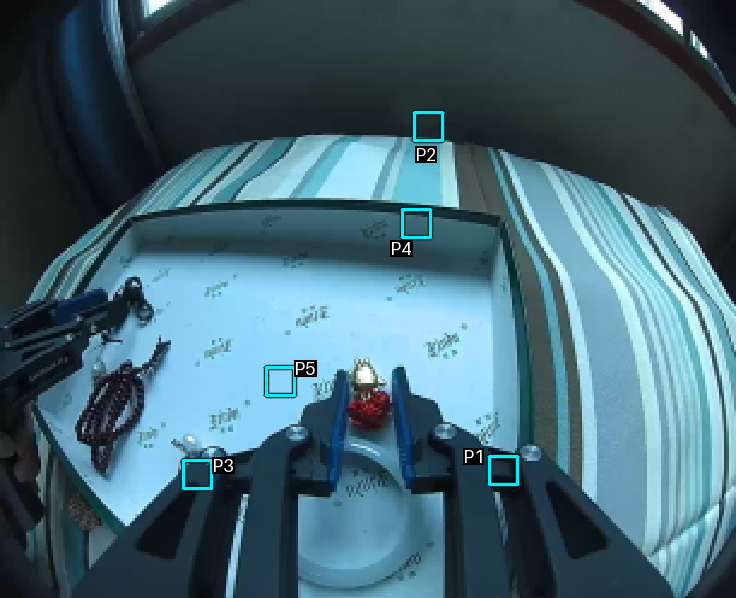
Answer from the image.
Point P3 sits 2.2 inches from the camera.
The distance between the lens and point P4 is 6.3 inches.
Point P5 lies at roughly 5.3 inches from the camera.
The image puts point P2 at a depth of 19.6 inches.
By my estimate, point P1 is 2.5 inches from the camera.
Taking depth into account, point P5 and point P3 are 3.1 inches apart.
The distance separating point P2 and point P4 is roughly 19.2 inches.
